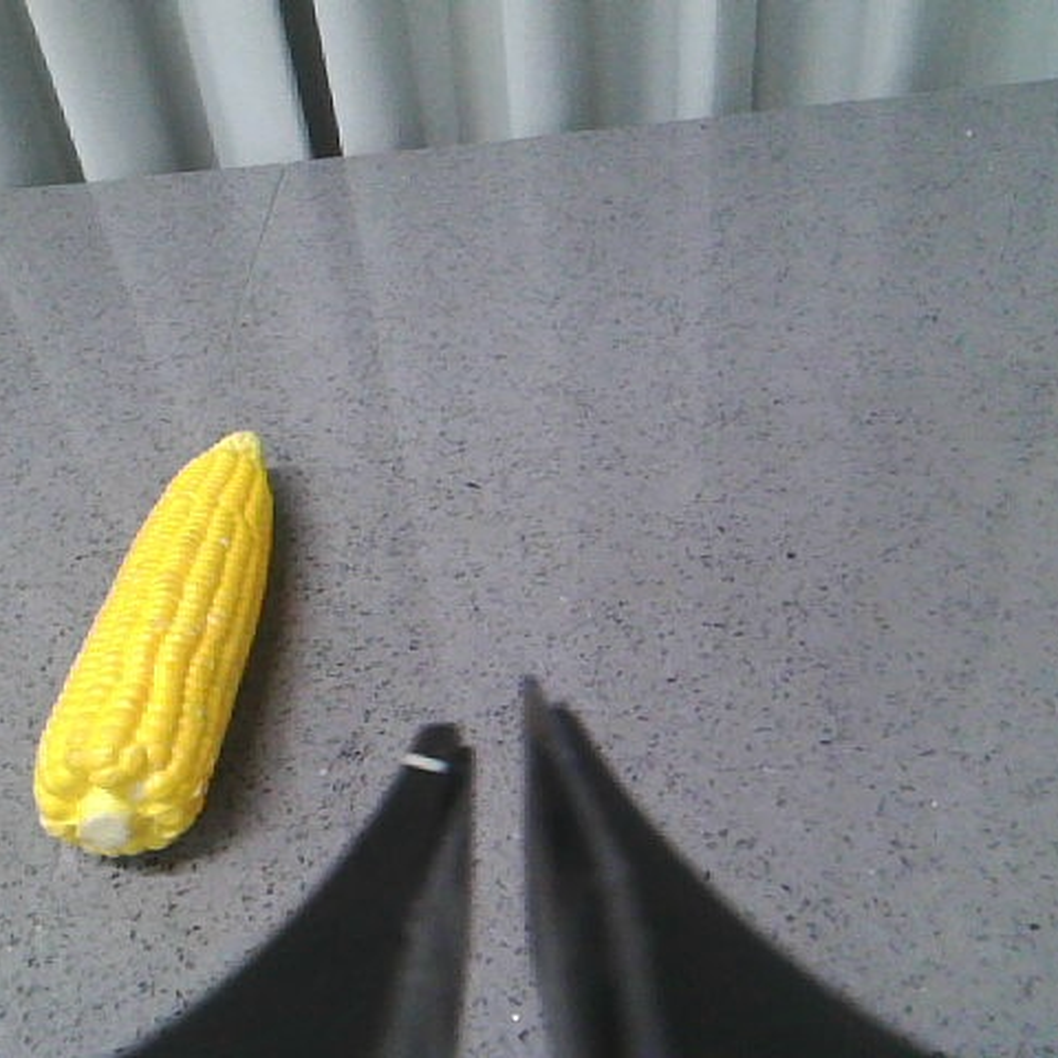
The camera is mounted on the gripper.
[request] Hey, how wide's the corn seen at [133, 732]? Use a full sentence.
[reply] The real-world width of the corn seen at [133, 732] is close to 0.046 m.
[request] What is the depth value of the corn seen at [133, 732]? Use a full sentence.
[reply] From the look of it, the corn seen at [133, 732] is 0.294 m from the camera.
